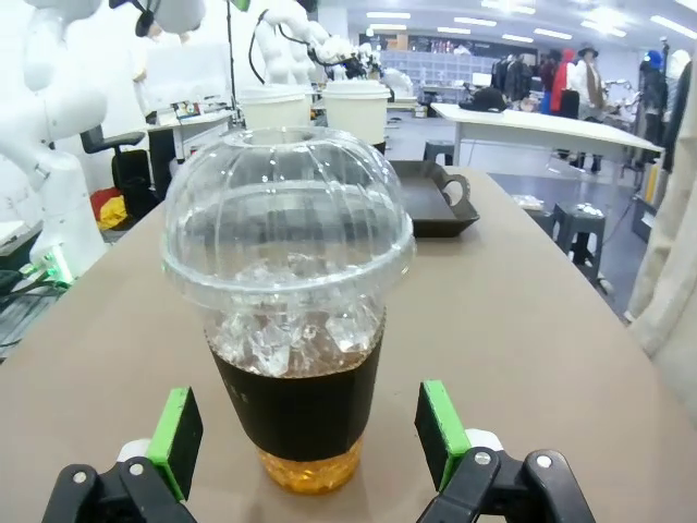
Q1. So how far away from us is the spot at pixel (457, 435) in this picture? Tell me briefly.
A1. Close to 9.8 cm.

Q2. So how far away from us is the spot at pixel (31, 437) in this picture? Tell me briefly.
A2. Close to 20.3 cm.

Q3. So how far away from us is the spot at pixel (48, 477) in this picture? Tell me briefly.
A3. Close to 17.7 cm.

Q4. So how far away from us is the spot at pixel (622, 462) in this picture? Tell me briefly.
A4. Close to 18.6 cm.

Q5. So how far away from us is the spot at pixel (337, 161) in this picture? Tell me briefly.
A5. Close to 11.5 cm.

